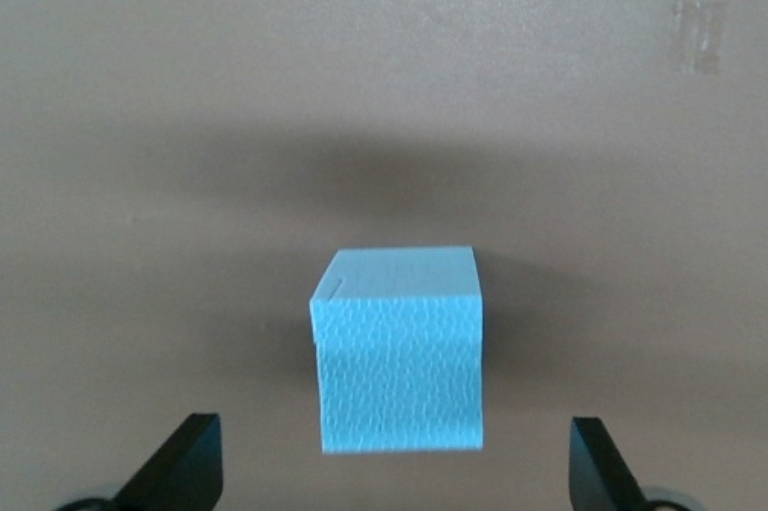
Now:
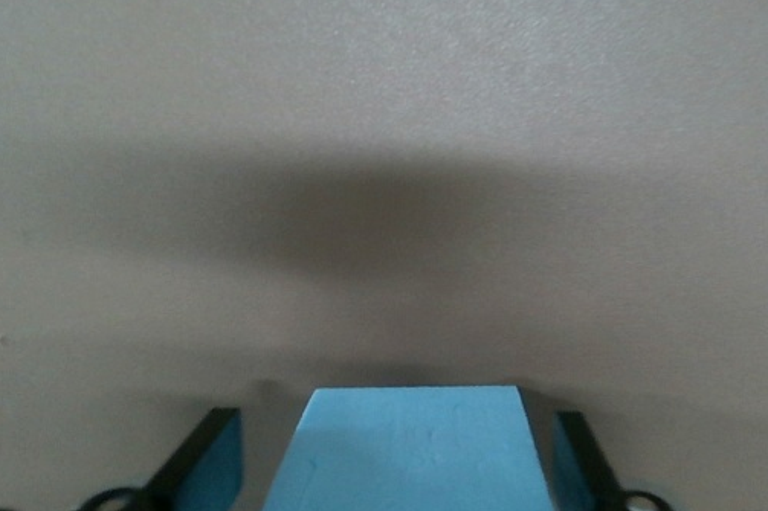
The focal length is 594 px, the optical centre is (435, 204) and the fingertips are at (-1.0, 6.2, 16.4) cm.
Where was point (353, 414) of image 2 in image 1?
[363, 261]
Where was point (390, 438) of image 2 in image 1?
[387, 271]
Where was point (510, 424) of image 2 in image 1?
[463, 263]
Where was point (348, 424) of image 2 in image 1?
[360, 266]
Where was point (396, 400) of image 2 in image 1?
[392, 254]
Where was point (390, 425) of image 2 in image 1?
[387, 265]
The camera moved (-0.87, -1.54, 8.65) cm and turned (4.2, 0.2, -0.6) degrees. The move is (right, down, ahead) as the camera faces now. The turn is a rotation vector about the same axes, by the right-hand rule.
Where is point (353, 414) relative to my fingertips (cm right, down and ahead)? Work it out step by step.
Same point in image 1: (363, 261)
Lens distortion: small
Corrected for the turn = (363, 261) rotated by (-4.2, -0.2, 0.6) degrees = (359, 305)
Parallax in y = 305 - 414 = -109 px
Pixels from centre = 305 - 204 = 101 px
Depth = (focal length * move down - pixels from centre * move ahead) / parallax = (594 * (-1.54) - 101 * 8.65) / (-109) = (-914.76 - 873.65) / (-109) = -1788.41 / (-109) = 16.4 cm
Right of the camera = (x - centre x) * depth / focal length = (353 - 435) * 16.4 / 594 = -2.3 cm
Down from the camera = (y - centre y) * depth / focal length = (414 - 204) * 16.4 / 594 = 5.8 cm
From the fingertips = (right, down, depth) - fingertips = (-2.3, 5.8, 16.4) - (-1.0, 6.2, 16.4) = (-1.3, -0.4, 0.0) cm
Between the fingers? yes
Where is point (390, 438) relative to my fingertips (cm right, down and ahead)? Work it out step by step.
Same point in image 1: (387, 271)
Lens distortion: small
Corrected for the turn = (387, 271) rotated by (-4.2, -0.2, 0.6) degrees = (383, 315)
Parallax in y = 315 - 438 = -123 px
Pixels from centre = 315 - 204 = 111 px
Depth = (focal length * move down - pixels from centre * move ahead) / parallax = (594 * (-1.54) - 111 * 8.65) / (-123) = (-914.76 - 960.15) / (-123) = -1874.91 / (-123) = 15.2 cm
Right of the camera = (x - centre x) * depth / focal length = (390 - 435) * 15.2 / 594 = -1.2 cm
Down from the camera = (y - centre y) * depth / focal length = (438 - 204) * 15.2 / 594 = 6.0 cm
From the fingertips = (right, down, depth) - fingertips = (-1.2, 6.0, 15.2) - (-1.0, 6.2, 16.4) = (-0.2, -0.2, -1.2) cm
Between the fingers? yes
